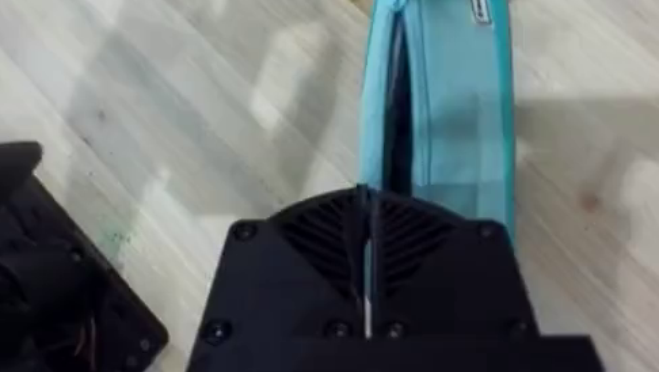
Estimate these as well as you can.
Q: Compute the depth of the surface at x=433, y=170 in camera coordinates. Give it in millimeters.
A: Around 230 mm.
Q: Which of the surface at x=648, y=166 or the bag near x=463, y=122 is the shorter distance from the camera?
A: The bag near x=463, y=122.
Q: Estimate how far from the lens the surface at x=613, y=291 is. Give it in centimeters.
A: Around 29 cm.
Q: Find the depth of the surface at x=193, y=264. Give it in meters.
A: Around 0.40 m.
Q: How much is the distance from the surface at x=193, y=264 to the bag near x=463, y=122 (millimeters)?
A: Around 252 mm.
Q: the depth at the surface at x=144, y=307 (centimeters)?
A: Around 42 cm.
